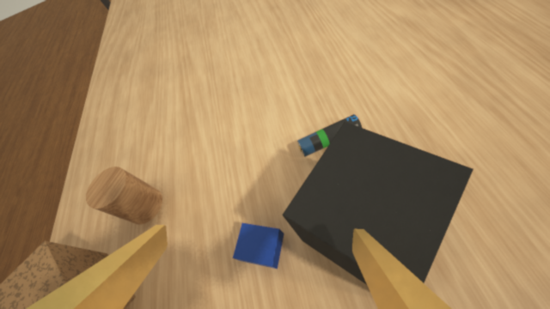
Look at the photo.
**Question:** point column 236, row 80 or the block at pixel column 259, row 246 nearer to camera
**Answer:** block at pixel column 259, row 246

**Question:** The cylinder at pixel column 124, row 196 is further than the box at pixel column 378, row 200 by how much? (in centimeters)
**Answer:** 9.8

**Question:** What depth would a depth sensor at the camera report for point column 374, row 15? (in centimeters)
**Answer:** 38.2

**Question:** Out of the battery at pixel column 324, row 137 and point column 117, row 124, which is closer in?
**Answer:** battery at pixel column 324, row 137

